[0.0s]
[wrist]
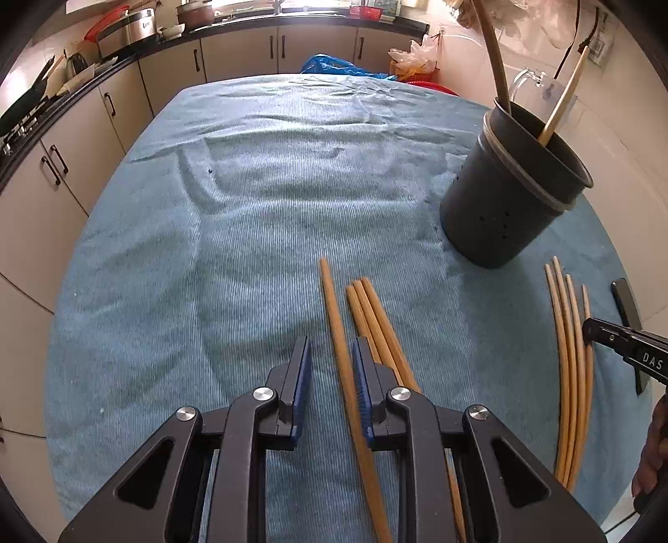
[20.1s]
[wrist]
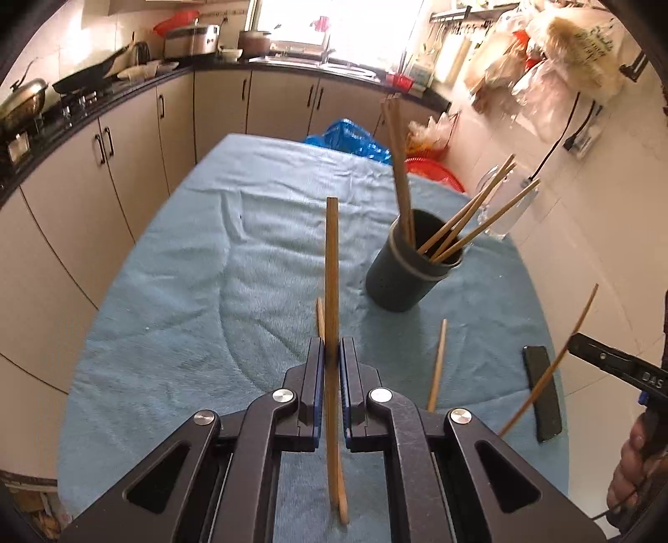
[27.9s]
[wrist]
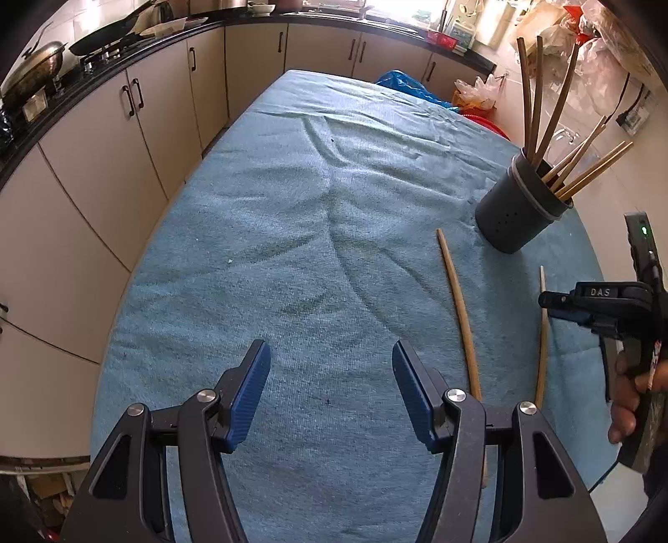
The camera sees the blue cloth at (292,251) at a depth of 19.7 cm.
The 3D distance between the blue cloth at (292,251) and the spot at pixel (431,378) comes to 14.2 cm.
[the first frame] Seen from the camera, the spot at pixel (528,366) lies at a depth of 13.1 cm.
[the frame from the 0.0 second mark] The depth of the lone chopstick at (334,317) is 13.5 cm.
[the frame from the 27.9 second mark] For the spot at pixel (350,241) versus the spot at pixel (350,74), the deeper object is the spot at pixel (350,74).
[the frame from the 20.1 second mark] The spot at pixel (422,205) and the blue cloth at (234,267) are 37.5 cm apart.
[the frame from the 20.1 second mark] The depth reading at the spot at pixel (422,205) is 47.6 cm.
